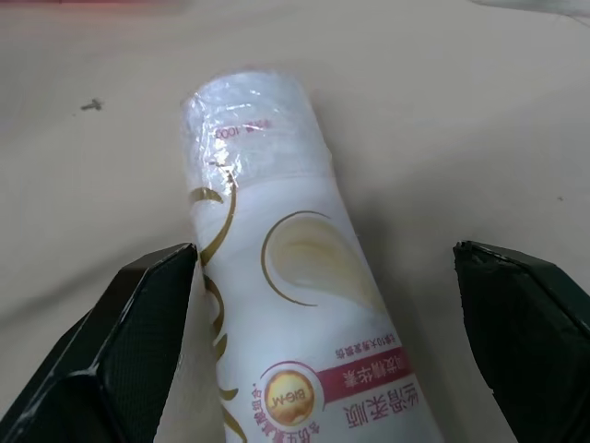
- From this vantage point, how far off is pixel 313,185 in cm?
- Approx. 10.2 centimeters
- What's the z-distance of pixel 384,220 from the camera in cm?
- Approx. 11.9 centimeters
- Please estimate how far pixel 532,268 lies from pixel 384,220. (Unit: cm)
- Approx. 5.2 centimeters
- Say the depth of pixel 125,267. (Unit: cm)
- Approx. 7.7 centimeters
- Find out if pixel 532,268 is farther than 10 centimeters from the camera
(Y/N)
- N
- How far off is pixel 197,119 from whoever took this picture in cm?
- Approx. 11.2 centimeters
